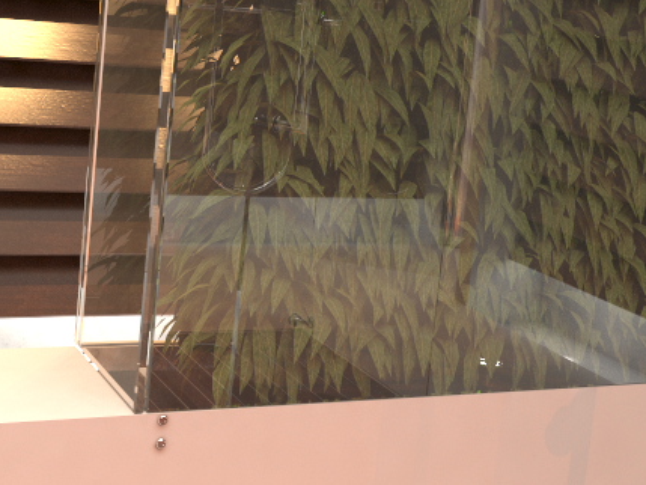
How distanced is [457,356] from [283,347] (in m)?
0.32

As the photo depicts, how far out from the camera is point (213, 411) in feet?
6.84

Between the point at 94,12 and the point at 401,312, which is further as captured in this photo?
the point at 94,12

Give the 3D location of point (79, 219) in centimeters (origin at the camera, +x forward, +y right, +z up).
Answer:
(401, -73, 7)

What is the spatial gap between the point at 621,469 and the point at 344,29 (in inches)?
39.3

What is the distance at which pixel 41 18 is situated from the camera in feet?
12.6

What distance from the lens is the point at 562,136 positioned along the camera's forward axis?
2.24m

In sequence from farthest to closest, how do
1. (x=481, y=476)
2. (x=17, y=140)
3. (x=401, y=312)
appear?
(x=17, y=140) > (x=481, y=476) > (x=401, y=312)

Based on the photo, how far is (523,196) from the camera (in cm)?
224

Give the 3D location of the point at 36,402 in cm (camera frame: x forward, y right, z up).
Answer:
(204, -43, -24)

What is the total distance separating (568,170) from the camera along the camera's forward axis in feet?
7.43

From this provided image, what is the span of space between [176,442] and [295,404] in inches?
7.8

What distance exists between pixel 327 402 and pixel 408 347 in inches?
6.4

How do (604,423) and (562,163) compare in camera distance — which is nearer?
(562,163)

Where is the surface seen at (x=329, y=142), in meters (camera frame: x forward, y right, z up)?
(2.06, 0.01, 0.16)

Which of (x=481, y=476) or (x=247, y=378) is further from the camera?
(x=481, y=476)

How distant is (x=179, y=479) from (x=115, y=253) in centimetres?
36

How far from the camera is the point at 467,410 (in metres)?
2.29

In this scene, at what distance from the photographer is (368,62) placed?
2.06 m

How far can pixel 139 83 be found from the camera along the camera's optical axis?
6.62 feet

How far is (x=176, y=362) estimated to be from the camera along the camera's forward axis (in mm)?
2037

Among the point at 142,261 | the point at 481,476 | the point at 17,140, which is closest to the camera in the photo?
the point at 142,261

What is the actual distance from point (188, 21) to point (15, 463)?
685 millimetres
